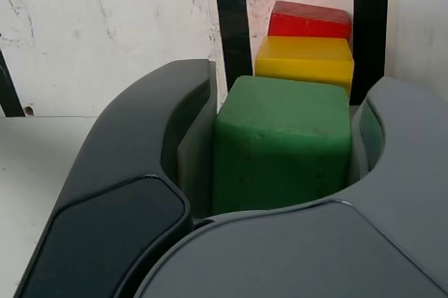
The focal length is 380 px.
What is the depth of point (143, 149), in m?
0.083
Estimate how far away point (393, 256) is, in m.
0.056
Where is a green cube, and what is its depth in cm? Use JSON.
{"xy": [261, 154], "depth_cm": 11.0}
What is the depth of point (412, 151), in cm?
7.5
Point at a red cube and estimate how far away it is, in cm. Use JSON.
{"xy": [296, 19], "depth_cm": 18.8}
